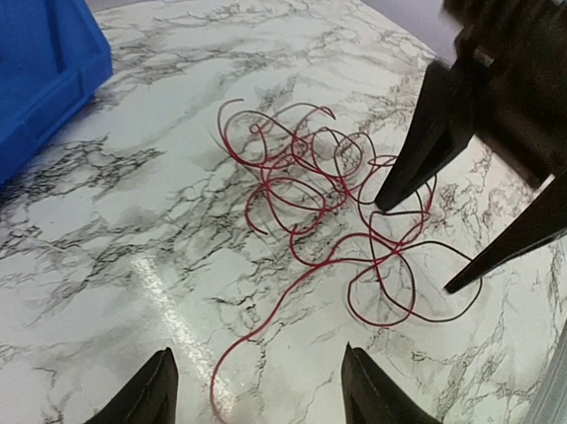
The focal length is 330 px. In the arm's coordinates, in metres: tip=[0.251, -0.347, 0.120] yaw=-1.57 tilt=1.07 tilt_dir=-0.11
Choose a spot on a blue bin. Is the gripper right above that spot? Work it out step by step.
Blue bin: at (23, 57)
Going straight down, the gripper lands at: (225, 386)
Error right in the picture ~ -0.255 m
Error up in the picture ~ 0.290 m
Picture right, in the arm's axes = (cos(yaw), sin(yaw)) = (cos(-1.57), sin(-1.57)) = (0.001, -1.000)
Picture up, in the arm's axes = (-sin(yaw), cos(yaw)) = (1.000, 0.001)
Move = error right * picture right + error up * picture up = -0.255 * (0.001, -1.000) + 0.290 * (1.000, 0.001) = (0.290, 0.255) m
New position = tip + move = (0.251, -0.347) + (0.290, 0.255) = (0.541, -0.092) m
Distance to move = sqrt(0.290**2 + 0.255**2) = 0.386 m
Lined up (within 0.02 m)? 0.386 >= 0.02, so no
